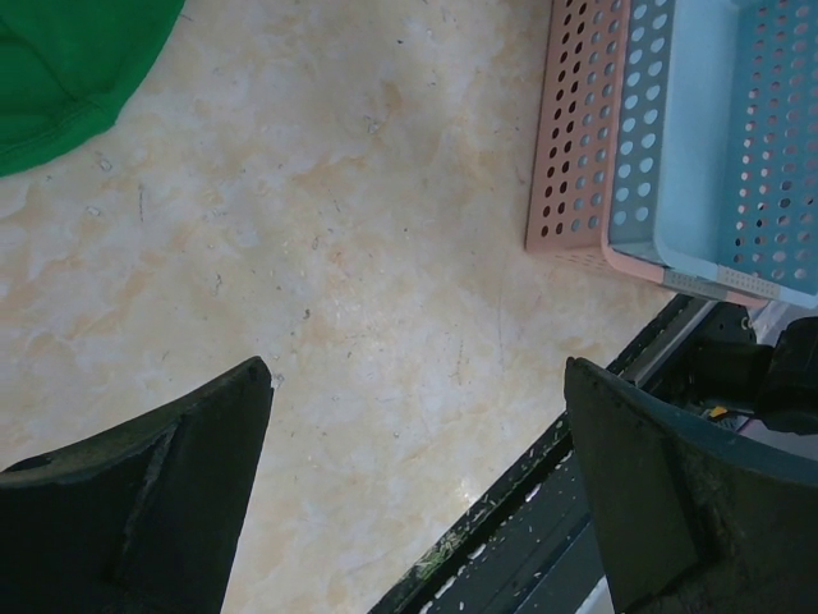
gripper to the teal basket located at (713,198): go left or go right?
That's right.

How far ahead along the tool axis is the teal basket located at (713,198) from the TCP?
28.9 cm or so.

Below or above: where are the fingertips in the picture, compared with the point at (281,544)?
The fingertips appear above the point at (281,544) in the picture.

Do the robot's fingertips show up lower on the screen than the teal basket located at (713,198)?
Yes.

